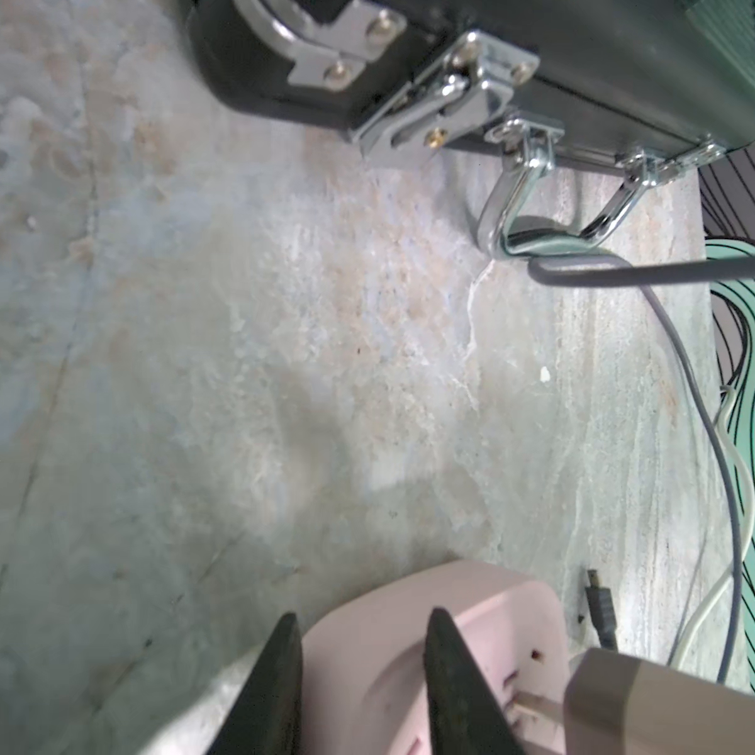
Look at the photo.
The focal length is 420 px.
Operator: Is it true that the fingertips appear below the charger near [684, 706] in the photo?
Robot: No.
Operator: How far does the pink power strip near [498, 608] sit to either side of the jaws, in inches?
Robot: Should be 1.5 inches to the right.
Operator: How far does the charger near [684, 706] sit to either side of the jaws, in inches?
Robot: Should be 2.7 inches to the right.
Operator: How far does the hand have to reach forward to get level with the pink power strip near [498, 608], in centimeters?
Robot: Roughly 1.6 centimeters.
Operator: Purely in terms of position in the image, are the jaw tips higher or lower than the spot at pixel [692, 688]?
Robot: In the image, the jaw tips appear higher than the spot at pixel [692, 688].
